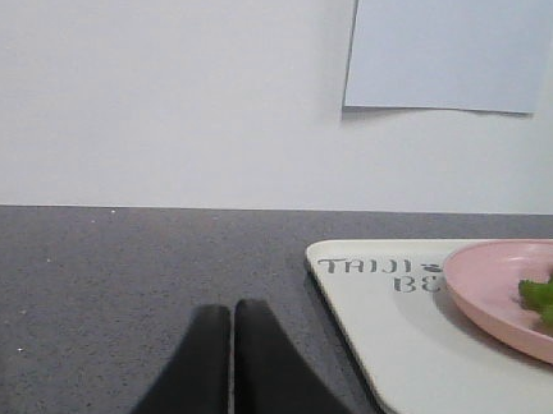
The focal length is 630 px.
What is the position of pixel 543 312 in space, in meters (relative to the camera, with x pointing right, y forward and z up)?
(0.174, 0.435, -0.069)

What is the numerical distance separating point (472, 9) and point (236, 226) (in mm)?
326

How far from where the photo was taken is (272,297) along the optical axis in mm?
481

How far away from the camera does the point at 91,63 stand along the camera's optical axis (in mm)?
638

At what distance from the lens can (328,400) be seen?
84mm

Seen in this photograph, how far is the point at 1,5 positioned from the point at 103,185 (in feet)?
0.688

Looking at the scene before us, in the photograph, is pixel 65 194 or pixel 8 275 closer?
pixel 8 275

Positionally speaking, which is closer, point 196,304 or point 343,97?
point 196,304

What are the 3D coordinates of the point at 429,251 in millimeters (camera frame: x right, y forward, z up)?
(137, 586, -39)

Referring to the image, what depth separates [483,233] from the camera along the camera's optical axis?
66.7cm

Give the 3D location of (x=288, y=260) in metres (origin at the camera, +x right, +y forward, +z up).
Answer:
(0.010, 0.556, -0.046)

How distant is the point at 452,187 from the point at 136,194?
0.349 m

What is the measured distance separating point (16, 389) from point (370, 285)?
0.907ft

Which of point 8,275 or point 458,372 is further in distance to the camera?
point 8,275

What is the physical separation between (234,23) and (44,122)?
22.6cm

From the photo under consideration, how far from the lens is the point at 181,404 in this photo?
0.081 m

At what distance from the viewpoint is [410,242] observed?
0.576 meters

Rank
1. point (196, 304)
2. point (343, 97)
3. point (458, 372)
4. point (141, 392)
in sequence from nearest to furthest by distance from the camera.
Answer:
point (141, 392) → point (458, 372) → point (196, 304) → point (343, 97)

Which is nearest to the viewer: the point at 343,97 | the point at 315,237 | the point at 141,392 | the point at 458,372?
the point at 141,392

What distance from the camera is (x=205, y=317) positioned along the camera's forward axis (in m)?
0.111

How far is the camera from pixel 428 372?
0.388m

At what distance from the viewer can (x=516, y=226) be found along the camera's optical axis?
69.2 centimetres

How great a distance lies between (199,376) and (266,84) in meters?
0.597
